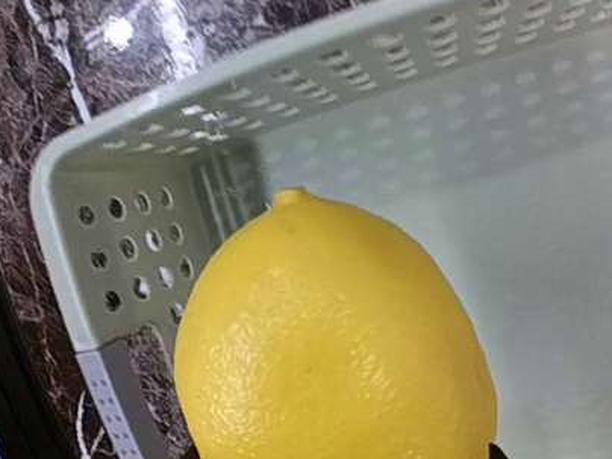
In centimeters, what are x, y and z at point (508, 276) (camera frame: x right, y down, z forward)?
(7.9, 1.9, 19.1)

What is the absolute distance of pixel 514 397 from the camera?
0.649 feet

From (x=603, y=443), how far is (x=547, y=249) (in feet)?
0.31

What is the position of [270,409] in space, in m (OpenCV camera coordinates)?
(-0.006, 0.027, 0.075)

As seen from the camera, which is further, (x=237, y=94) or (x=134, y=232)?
(x=134, y=232)

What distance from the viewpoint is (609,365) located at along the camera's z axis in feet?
0.60

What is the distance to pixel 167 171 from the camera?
20.7 cm

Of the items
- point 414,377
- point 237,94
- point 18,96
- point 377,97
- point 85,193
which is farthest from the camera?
point 18,96

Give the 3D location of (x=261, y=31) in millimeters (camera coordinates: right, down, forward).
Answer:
(-20, -83, 207)

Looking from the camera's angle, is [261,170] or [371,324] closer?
[371,324]

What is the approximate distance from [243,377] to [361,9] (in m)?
0.09

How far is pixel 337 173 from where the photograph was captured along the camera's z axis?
0.20 metres

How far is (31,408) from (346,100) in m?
0.27

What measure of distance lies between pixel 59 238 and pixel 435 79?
0.475 ft

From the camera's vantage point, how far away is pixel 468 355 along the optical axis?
0.08 m

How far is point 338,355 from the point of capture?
0.07 metres

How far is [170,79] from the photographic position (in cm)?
22.2

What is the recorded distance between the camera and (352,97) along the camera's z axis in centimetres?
18.5

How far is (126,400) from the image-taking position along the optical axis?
0.518 ft

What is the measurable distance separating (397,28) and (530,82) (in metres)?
0.08

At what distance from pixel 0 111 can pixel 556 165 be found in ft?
0.93

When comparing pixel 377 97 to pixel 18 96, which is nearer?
pixel 377 97

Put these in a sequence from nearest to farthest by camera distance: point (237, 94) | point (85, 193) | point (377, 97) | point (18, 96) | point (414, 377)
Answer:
point (414, 377) < point (237, 94) < point (85, 193) < point (377, 97) < point (18, 96)
